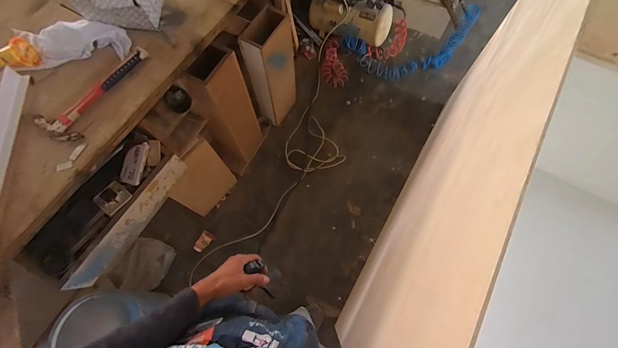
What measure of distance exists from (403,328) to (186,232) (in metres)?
1.238

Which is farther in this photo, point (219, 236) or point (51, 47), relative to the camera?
point (219, 236)

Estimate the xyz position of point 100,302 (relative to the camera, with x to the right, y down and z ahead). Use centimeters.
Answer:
(-77.4, 47.9, 107.5)

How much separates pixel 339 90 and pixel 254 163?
0.669 meters

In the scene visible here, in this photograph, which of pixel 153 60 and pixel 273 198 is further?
pixel 273 198

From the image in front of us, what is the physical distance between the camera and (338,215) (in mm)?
1456

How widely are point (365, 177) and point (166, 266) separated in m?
1.085

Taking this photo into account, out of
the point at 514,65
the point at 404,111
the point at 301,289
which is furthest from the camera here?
the point at 404,111

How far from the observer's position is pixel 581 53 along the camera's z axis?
372mm

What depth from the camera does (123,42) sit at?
0.835 meters

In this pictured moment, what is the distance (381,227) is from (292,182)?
19.94 inches

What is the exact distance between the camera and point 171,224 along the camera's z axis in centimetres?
139.7

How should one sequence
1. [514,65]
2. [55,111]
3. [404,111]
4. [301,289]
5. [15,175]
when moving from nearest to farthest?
[514,65]
[15,175]
[55,111]
[301,289]
[404,111]

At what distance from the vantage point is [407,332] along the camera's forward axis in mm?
421

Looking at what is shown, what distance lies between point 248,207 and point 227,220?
4.81 inches

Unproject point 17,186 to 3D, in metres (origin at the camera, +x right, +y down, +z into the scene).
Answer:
(-0.668, 0.028, 0.672)

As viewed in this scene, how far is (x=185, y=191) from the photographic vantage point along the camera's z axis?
4.138ft

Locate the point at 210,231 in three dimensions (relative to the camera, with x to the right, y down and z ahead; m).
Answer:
(-0.498, 0.293, 1.453)

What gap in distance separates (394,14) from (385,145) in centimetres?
72.8

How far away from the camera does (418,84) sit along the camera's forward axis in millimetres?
1690

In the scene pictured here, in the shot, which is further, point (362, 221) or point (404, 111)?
point (404, 111)

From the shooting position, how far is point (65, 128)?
28.54 inches

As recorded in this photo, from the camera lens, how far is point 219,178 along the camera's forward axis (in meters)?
1.380
